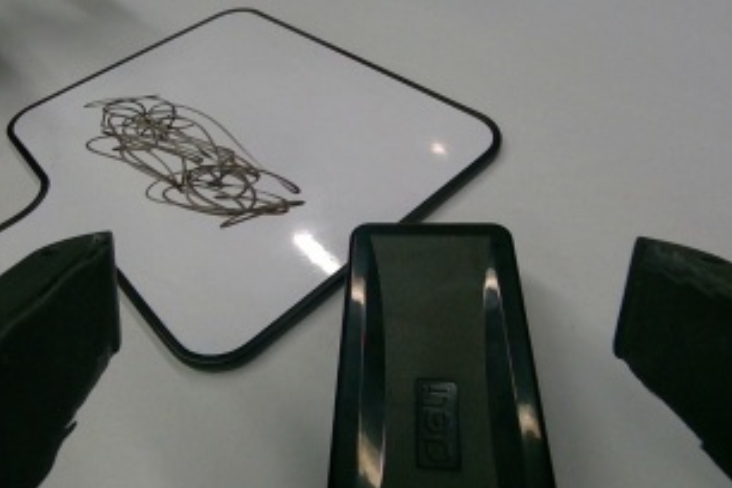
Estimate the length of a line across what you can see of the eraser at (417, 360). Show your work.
True size ≈ 4.6 cm
Opposite edges: (340, 360), (532, 360)
Size in the image = 532 − 340 = 192 px
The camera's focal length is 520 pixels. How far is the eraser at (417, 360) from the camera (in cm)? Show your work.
Depth = focal length × true size / size in the image = 520 × 4.6 / 192 = 12.5 cm
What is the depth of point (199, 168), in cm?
22.6
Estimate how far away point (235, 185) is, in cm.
21.6
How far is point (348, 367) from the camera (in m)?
0.13
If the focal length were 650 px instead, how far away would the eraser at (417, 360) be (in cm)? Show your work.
Depth = focal length × true size / size in the image = 650 × 4.6 / 192 = 15.6 cm
